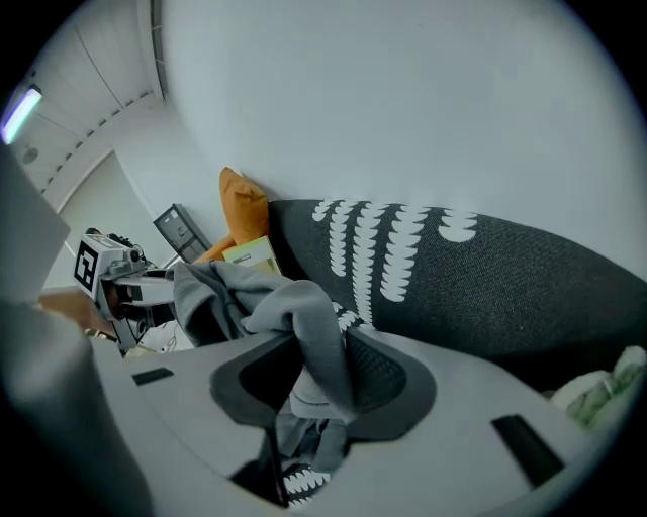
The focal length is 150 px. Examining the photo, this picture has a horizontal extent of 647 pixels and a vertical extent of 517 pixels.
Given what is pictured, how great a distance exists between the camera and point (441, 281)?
182 millimetres

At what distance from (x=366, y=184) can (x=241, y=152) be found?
0.67 m

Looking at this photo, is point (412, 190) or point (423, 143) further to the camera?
point (412, 190)

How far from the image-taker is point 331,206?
32.7 centimetres

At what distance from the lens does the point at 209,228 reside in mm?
2060

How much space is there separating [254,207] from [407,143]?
42.9 centimetres

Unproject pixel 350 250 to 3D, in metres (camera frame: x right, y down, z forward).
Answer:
(0.050, -0.008, 0.296)

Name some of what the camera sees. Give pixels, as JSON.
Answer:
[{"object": "strip light", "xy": [22, 110]}]

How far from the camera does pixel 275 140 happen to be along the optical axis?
0.38 m

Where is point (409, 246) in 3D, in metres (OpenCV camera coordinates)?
(0.123, -0.011, 0.204)

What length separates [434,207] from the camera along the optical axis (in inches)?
7.77

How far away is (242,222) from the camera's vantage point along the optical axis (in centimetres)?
45.0

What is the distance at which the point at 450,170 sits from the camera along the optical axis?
0.16 meters

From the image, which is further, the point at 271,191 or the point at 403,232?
the point at 271,191

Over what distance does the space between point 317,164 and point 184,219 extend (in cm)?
220.7

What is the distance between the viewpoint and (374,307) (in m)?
0.31

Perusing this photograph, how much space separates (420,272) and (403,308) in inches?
3.31

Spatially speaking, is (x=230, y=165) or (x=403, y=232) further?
(x=230, y=165)
